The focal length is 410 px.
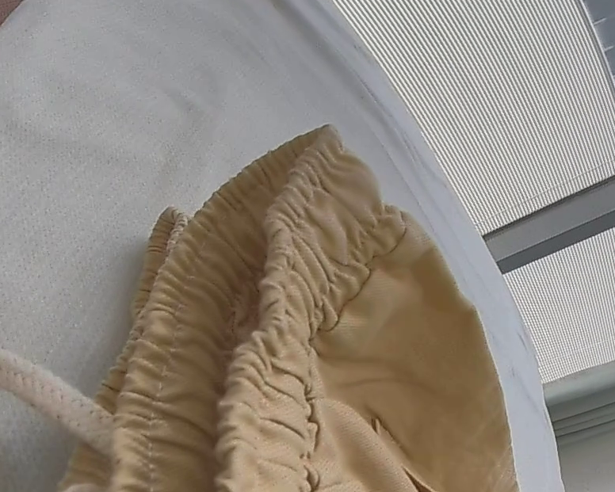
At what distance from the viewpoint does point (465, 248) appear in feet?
2.54

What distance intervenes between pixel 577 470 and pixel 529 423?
56.60 inches

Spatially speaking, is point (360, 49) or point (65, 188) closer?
point (65, 188)

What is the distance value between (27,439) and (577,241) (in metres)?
1.55

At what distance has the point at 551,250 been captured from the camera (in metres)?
1.31

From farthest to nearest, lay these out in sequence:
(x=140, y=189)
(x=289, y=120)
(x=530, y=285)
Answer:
(x=530, y=285) > (x=289, y=120) > (x=140, y=189)

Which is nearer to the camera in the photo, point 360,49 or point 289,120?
point 289,120

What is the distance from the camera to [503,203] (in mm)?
1389

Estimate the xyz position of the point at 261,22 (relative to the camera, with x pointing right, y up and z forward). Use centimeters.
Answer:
(-3.8, 19.7, 35.1)

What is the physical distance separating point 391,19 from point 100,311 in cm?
121.4

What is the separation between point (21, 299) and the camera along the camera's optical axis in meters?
0.09

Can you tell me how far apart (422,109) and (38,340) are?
51.02 inches

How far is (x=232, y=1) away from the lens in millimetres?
325

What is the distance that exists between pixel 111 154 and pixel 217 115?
8.4 centimetres

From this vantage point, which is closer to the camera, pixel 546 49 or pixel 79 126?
pixel 79 126

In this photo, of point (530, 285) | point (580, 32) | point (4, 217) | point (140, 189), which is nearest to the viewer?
point (4, 217)

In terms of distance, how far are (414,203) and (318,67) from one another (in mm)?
184

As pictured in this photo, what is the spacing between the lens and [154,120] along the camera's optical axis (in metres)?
0.17

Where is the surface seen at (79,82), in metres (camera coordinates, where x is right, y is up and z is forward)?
(-0.086, 0.068, 0.147)

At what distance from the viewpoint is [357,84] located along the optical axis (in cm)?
54.4

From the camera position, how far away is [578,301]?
1.42 m

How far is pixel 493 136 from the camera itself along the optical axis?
1.26 meters

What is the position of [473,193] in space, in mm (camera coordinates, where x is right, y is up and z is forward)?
(561, 193, 1385)
